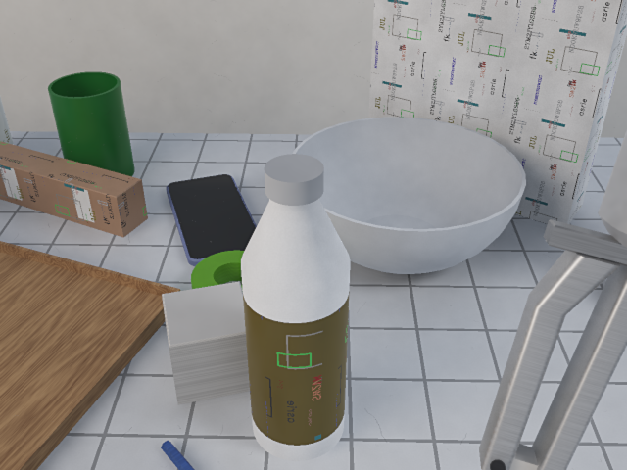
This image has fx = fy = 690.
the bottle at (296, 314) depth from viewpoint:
359 mm
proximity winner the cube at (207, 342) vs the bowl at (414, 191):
The cube
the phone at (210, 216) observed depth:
642 mm
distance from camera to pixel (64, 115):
656 mm
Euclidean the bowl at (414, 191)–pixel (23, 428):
398 mm
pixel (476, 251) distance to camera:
538 mm
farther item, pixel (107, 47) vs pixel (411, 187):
Pixel (107, 47)
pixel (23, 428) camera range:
443 mm
